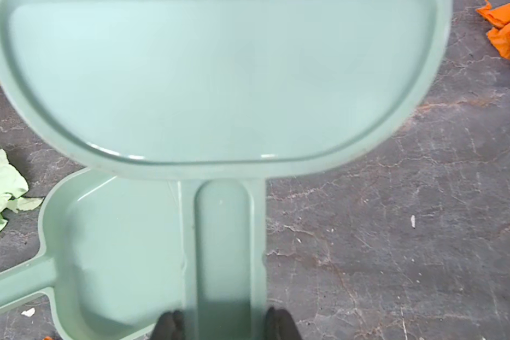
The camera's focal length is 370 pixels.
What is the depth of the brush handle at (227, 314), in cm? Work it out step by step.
True span ≈ 1.9 cm
Edge pixels: (185, 315), (264, 314)
Apparent span = √((264 - 185)² + (315 - 314)²) = 79 px
Distance = focal length × true span / apparent span = 370 × 1.9 / 79 = 8.9 cm
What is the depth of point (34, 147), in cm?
38.4
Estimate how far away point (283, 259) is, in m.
0.292
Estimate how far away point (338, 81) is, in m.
0.090
